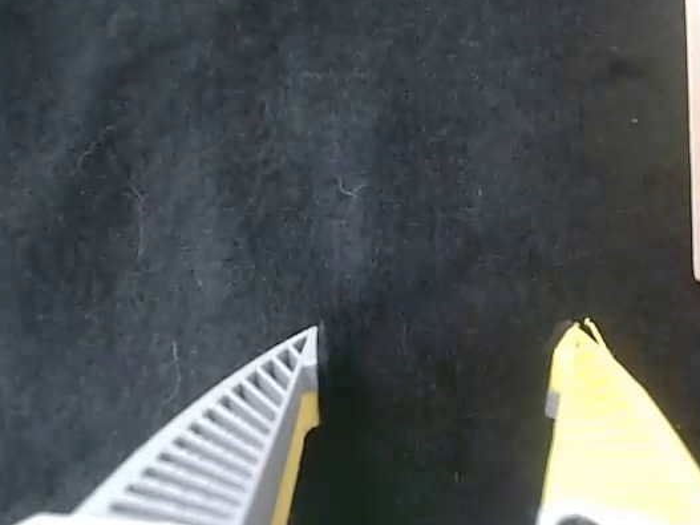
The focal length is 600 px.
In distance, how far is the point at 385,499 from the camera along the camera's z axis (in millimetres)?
134

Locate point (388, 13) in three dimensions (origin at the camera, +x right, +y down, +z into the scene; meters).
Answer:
(0.009, -0.059, 0.142)

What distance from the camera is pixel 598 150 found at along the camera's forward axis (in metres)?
0.137

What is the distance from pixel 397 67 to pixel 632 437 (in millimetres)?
92

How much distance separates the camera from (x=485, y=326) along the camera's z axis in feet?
0.446

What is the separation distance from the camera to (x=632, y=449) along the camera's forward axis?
9.8 centimetres

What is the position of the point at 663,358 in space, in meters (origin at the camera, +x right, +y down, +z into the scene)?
(0.069, 0.021, 0.133)

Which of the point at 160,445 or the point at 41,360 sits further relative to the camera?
the point at 41,360

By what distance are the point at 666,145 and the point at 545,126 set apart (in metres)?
0.027

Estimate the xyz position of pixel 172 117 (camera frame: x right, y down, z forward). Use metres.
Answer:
(-0.042, -0.034, 0.143)

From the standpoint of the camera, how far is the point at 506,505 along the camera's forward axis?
133 millimetres

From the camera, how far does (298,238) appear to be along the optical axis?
13.9cm

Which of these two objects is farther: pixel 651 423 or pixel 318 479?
pixel 318 479

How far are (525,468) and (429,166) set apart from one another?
0.070 metres

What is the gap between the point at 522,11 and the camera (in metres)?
0.141

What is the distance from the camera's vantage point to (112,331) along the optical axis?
0.457ft

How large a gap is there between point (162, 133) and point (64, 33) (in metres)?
0.035

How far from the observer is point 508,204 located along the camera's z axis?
138 millimetres

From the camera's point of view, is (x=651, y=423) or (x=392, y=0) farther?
(x=392, y=0)

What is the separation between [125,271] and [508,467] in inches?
3.79

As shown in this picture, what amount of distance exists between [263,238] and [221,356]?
28 mm
